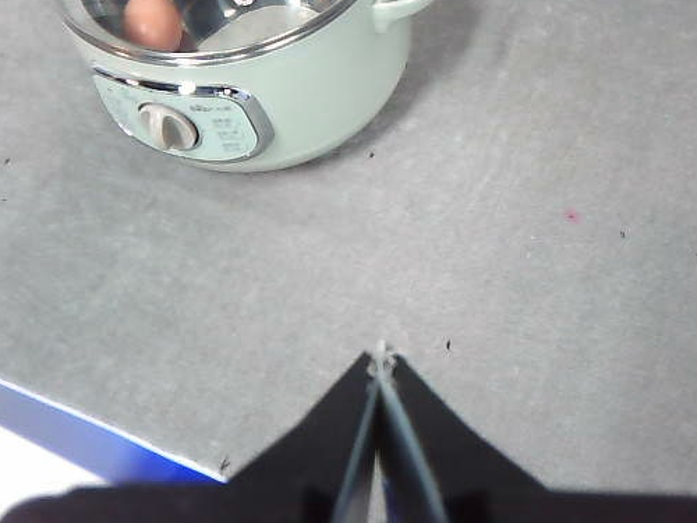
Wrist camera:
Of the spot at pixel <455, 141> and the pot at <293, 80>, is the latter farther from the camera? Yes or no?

No.

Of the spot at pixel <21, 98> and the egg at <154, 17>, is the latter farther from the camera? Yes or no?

No.

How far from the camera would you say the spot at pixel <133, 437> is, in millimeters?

Close to 420 millimeters.

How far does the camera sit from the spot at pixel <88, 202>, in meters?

The depth is 0.502 meters.

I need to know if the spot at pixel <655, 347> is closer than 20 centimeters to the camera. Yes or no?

No.

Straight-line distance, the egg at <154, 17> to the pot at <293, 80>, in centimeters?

It's about 13.8 centimeters.

